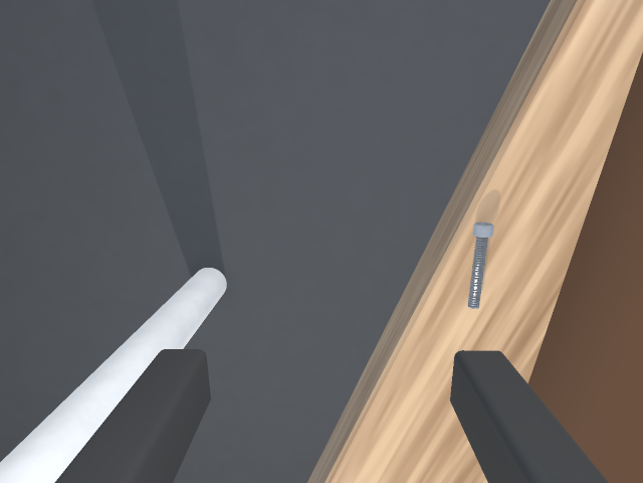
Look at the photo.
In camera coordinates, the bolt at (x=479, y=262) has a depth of 15.4 centimeters.
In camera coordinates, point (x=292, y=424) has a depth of 110.1 centimeters.
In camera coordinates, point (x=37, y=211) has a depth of 95.3 centimeters.
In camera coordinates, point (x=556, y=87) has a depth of 13.9 centimeters.
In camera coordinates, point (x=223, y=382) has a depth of 107.3 centimeters.
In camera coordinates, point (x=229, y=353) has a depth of 104.4 centimeters.
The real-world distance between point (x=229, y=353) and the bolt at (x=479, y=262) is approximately 99.6 centimeters.
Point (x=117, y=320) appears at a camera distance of 103.2 centimeters.
